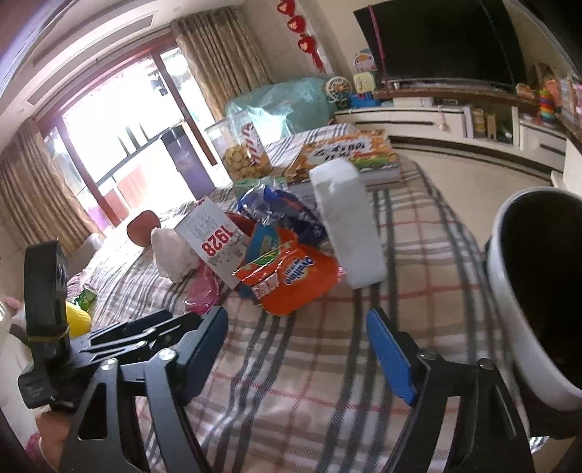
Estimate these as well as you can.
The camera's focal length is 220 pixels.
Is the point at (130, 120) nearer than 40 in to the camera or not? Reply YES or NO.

NO.

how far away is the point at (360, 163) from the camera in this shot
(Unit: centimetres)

I'd estimate 27 cm.

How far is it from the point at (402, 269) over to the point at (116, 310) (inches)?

Straight line: 17 in.

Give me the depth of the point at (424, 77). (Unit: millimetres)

Its depth is about 1036 mm.

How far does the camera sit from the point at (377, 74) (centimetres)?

Depth: 130 cm.

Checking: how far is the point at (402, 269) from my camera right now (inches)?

Somewhere near 6 in.

